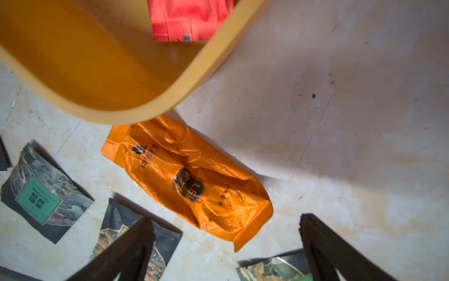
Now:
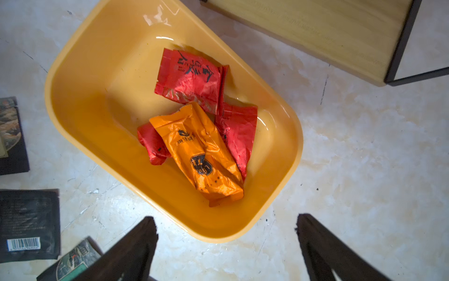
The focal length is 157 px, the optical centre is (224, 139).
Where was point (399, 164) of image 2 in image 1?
out of view
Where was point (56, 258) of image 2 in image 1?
[6, 169]
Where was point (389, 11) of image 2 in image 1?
out of view
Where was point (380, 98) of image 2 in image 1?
out of view
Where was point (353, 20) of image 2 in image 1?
out of view
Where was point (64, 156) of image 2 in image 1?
out of view
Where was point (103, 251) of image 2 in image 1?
[57, 161]
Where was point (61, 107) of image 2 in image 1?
out of view
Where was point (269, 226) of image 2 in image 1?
[320, 109]
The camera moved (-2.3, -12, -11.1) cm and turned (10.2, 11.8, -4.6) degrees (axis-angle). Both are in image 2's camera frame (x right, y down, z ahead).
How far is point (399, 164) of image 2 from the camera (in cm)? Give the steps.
In image 1: out of view, so can't triangulate
Estimated depth ~ 25.7 cm
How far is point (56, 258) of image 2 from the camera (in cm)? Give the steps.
In image 1: (6, 169)
Lens distortion: small, but non-square pixels can throw off triangulation
Estimated depth ~ 21.9 cm
